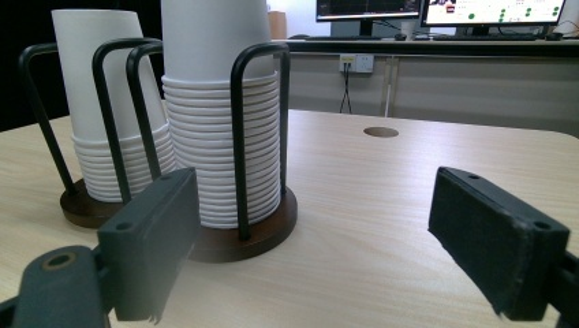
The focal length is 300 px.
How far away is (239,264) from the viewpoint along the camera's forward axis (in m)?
0.189

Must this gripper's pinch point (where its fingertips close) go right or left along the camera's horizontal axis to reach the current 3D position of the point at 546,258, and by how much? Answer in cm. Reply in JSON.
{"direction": "right", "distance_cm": 3.9}

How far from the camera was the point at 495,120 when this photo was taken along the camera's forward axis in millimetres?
1420

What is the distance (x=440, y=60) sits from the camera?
141.2 cm

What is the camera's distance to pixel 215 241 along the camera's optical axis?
0.193m

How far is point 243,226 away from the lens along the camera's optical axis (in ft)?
0.621

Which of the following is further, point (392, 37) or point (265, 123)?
point (392, 37)

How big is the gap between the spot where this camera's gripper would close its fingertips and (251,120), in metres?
0.082

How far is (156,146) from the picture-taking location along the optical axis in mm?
237

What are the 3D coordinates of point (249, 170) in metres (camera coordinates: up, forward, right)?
(-0.004, 0.192, -0.026)

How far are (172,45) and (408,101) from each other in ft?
5.100

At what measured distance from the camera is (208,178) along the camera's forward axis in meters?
0.188

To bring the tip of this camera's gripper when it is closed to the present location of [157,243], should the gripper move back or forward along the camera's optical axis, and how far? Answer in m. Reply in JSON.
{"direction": "back", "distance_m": 0.040}

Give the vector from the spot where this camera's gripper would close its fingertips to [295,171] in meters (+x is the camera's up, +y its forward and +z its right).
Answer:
(-0.002, 0.201, -0.002)

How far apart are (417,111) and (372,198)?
144.0 cm

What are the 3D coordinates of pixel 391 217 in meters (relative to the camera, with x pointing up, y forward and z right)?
(-0.043, 0.233, 0.080)

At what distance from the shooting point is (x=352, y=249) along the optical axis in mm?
201

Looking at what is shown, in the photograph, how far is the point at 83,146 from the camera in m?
0.220

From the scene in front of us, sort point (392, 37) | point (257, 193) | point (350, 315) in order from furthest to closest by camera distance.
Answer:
point (392, 37) → point (257, 193) → point (350, 315)

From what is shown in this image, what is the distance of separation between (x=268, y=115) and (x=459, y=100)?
1.537 metres

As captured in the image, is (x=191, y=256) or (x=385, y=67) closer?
(x=191, y=256)

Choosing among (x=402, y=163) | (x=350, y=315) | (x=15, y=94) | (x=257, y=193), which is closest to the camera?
(x=350, y=315)

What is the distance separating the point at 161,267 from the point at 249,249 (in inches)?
4.72

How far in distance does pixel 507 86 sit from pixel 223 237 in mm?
1609

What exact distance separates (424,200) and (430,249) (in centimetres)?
6.8

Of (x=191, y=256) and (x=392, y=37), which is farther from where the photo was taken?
(x=392, y=37)

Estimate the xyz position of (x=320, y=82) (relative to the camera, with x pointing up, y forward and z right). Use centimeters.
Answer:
(44.9, 165.0, 17.3)
